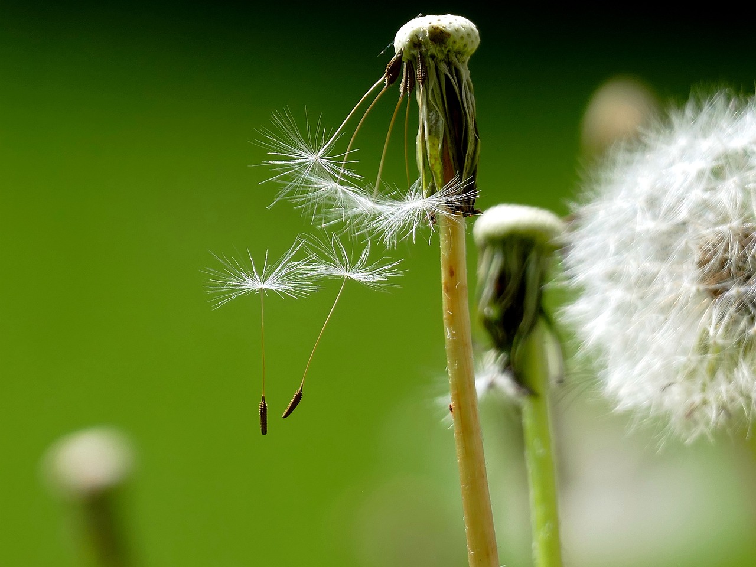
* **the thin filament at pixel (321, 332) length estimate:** 1 centimeter
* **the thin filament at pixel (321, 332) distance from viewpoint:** 10 centimeters
